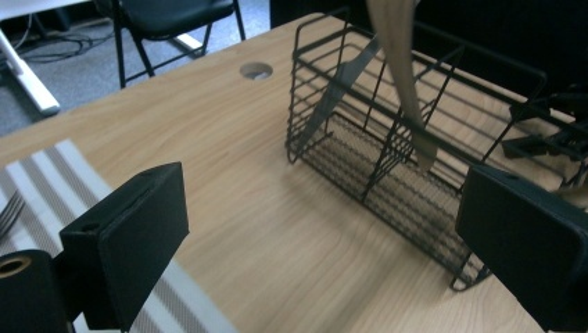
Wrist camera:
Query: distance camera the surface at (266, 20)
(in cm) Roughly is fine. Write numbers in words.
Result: one hundred ninety centimetres
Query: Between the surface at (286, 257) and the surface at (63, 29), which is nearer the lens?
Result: the surface at (286, 257)
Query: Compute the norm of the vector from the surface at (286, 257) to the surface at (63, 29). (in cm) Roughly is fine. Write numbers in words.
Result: two hundred seven centimetres
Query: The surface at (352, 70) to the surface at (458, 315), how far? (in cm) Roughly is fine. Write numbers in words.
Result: twenty-two centimetres
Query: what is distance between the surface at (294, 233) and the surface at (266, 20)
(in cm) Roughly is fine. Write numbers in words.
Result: one hundred ninety-one centimetres
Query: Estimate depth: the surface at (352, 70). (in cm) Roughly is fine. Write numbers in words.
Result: twenty-seven centimetres
